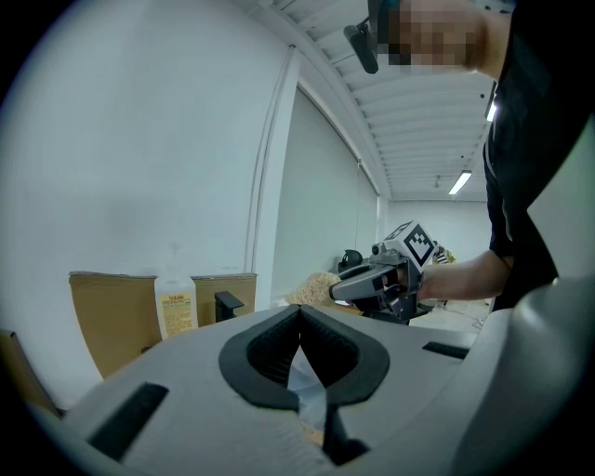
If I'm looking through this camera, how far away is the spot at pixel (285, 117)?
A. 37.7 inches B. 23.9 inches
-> B
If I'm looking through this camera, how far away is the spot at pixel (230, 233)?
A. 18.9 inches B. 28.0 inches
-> A
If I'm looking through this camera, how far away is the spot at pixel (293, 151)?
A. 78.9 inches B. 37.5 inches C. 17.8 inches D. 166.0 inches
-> B
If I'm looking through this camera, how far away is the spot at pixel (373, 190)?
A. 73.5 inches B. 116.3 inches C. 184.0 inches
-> B
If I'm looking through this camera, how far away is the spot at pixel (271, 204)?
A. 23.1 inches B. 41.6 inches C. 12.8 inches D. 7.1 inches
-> A
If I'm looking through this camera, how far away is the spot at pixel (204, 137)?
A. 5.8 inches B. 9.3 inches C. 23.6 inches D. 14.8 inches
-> D
